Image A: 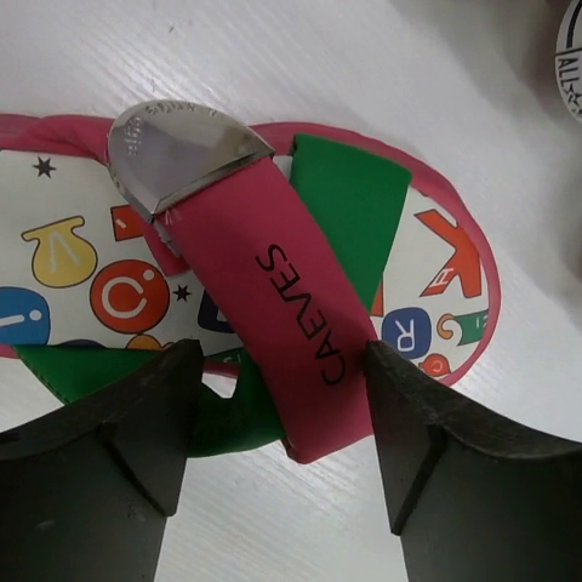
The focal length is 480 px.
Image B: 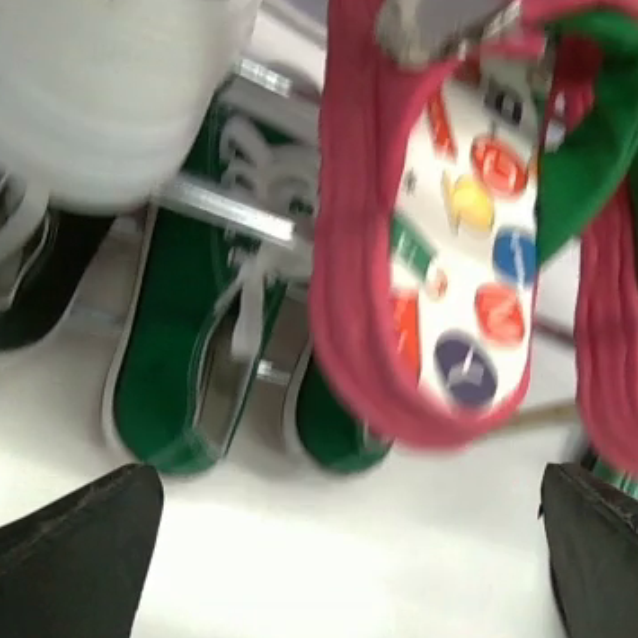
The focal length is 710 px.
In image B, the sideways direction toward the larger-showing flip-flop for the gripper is right.
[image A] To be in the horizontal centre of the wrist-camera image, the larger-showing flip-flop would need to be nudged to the right.
